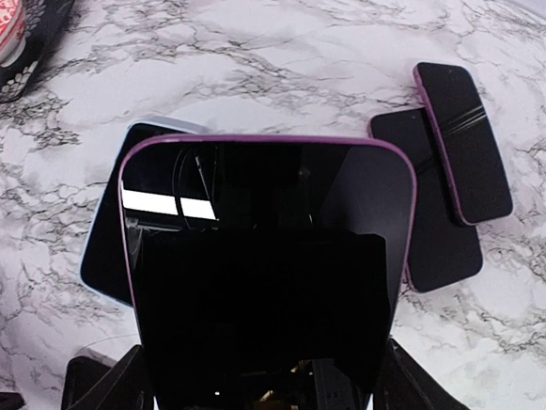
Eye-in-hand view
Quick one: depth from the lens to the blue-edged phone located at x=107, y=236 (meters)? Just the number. 0.238
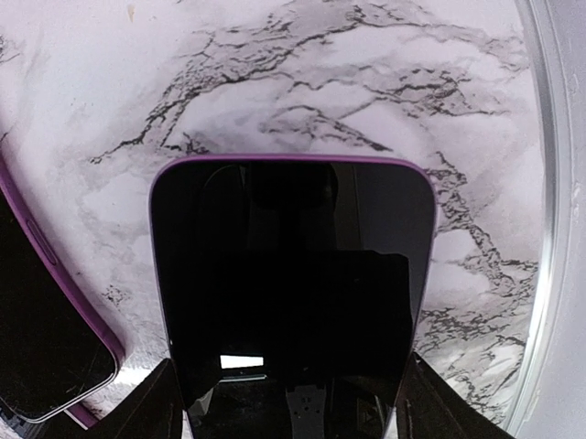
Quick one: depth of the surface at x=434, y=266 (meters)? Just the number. 0.087
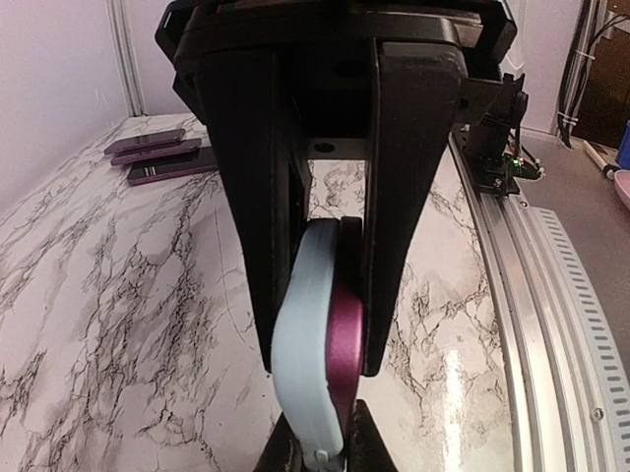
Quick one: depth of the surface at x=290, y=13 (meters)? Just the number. 0.065
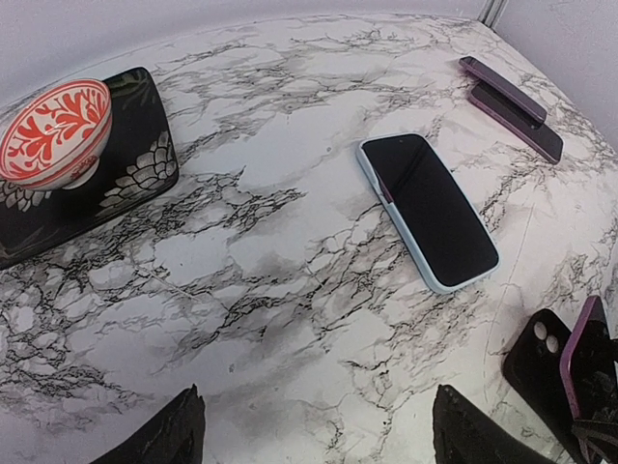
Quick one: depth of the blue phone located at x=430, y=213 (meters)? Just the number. 0.251
